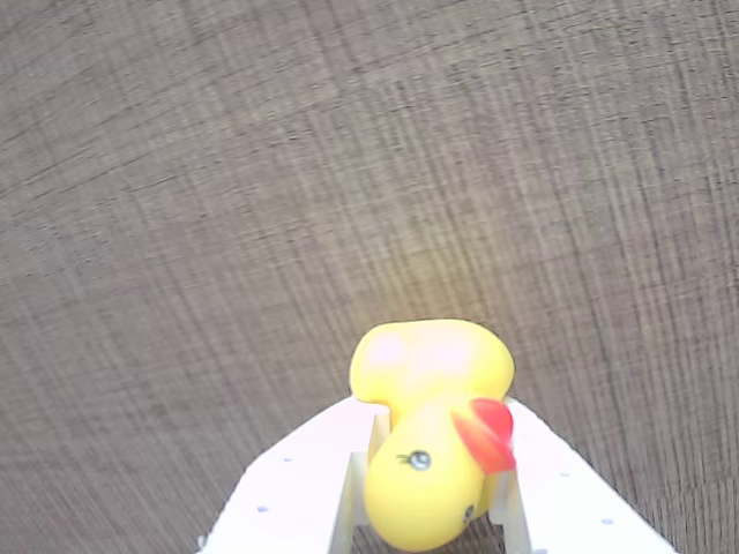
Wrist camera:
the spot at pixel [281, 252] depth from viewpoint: 101mm
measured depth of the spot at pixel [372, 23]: 88mm
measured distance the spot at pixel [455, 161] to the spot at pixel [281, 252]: 32mm
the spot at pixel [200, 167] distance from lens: 96mm
